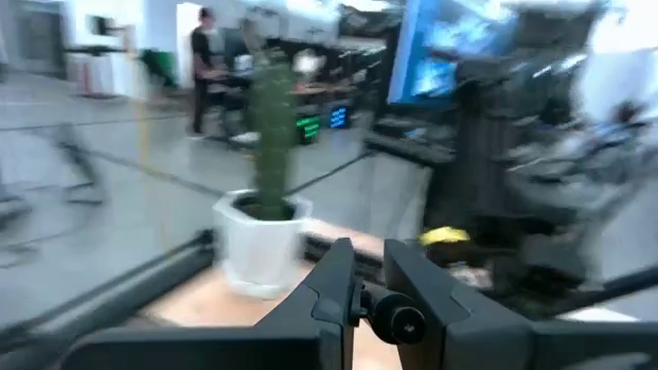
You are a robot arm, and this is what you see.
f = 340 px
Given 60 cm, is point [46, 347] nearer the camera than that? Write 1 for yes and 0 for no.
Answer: 1
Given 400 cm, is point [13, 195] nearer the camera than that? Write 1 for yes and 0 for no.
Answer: 1
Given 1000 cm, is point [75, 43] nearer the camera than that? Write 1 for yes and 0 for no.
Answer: 1
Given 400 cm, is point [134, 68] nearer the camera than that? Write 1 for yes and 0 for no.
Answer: 0
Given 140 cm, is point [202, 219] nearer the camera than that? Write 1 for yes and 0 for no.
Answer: 0
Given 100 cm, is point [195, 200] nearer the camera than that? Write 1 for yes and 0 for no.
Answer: 0
